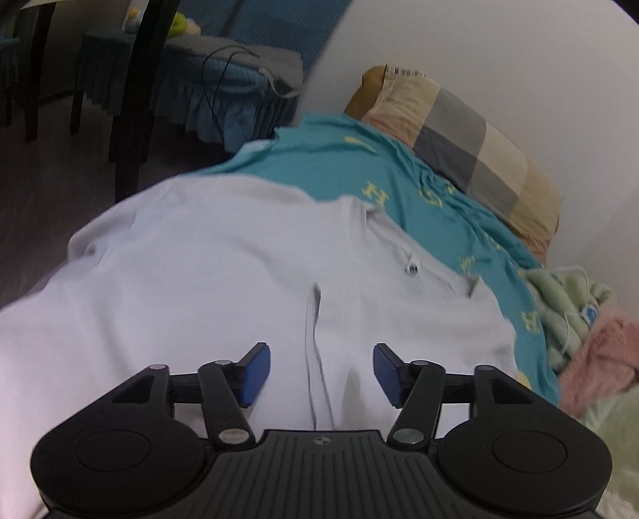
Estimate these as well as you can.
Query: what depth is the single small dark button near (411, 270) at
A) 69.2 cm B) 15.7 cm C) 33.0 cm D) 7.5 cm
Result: C
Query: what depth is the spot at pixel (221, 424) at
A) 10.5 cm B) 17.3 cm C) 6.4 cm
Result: C
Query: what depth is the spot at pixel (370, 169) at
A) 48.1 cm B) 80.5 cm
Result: A
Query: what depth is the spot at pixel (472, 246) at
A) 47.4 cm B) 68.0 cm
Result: A
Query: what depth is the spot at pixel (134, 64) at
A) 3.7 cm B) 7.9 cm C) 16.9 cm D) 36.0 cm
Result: D
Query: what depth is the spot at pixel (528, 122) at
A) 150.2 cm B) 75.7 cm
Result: B
